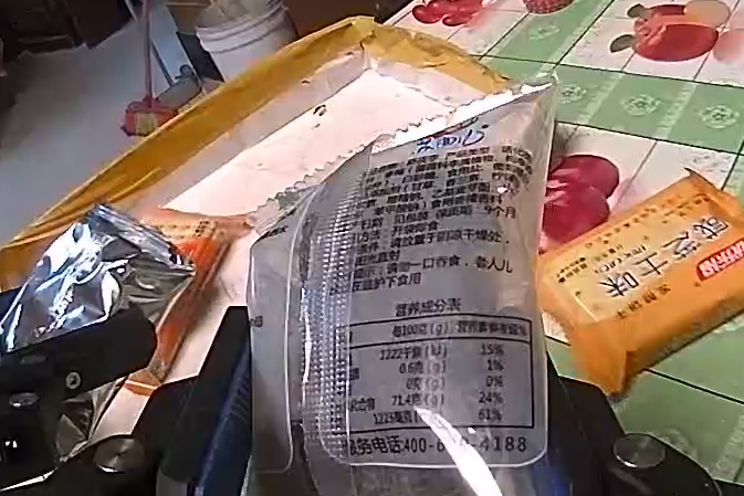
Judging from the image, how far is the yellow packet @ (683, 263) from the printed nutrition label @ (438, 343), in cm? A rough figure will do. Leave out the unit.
19
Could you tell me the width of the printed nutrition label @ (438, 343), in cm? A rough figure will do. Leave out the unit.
3
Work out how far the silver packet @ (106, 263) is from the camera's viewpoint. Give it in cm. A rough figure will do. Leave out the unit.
22
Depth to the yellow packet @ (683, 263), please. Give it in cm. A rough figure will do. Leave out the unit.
25
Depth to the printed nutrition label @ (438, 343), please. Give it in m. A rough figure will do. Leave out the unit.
0.10
